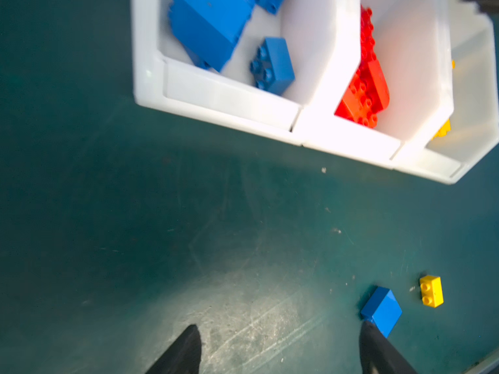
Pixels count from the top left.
- If the camera may only move in a straight line, which of the square yellow brick near column 430, row 281 or the blue brick near column 270, row 67 is the shorter trip to bump?
= the blue brick
- In the camera image, which way does the gripper travel when it goes straight from the blue brick near column 270, row 67 over to the square yellow brick near column 430, row 281: right or left?
= right
